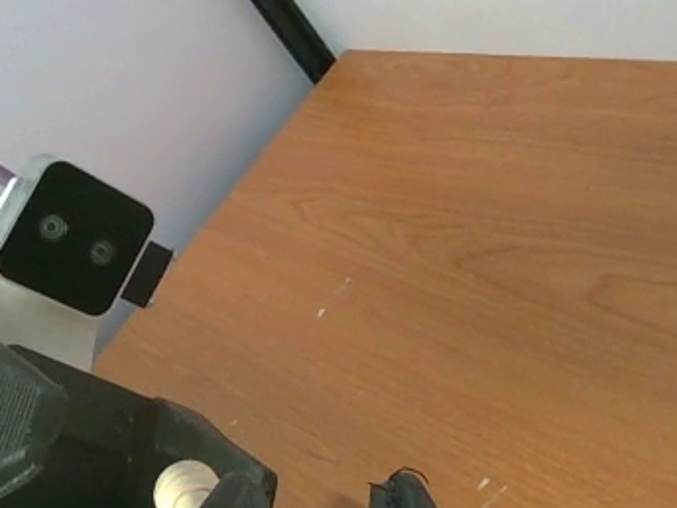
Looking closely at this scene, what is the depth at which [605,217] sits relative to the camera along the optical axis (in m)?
0.518

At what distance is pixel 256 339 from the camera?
2.060 feet

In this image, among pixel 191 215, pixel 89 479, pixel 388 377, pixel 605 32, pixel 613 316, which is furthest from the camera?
pixel 191 215

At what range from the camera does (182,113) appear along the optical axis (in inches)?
31.52

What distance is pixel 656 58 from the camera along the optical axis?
0.583 meters

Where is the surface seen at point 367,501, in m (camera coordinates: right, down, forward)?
(0.017, 0.153, 0.481)

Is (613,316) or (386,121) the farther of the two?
(386,121)

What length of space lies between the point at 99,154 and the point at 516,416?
0.488 m

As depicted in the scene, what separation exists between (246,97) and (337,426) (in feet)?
1.444

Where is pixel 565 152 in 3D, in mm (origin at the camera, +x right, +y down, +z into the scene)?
(168, -75, 574)

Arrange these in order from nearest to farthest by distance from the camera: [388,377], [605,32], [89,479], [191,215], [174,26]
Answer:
[89,479] → [388,377] → [605,32] → [174,26] → [191,215]

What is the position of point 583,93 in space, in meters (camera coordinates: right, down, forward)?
(0.190, -0.125, 0.602)

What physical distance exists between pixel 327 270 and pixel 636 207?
0.798ft

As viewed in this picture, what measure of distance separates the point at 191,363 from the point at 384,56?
1.210 feet

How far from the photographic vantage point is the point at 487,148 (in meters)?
0.622

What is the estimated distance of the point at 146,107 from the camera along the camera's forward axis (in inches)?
30.44

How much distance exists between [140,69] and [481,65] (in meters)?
0.332

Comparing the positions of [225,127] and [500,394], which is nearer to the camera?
[500,394]

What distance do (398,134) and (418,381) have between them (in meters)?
0.263

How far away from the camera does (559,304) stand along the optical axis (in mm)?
494

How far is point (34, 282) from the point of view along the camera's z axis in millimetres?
238

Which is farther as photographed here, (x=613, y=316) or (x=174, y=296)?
(x=174, y=296)

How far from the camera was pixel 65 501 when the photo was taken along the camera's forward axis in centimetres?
22.5
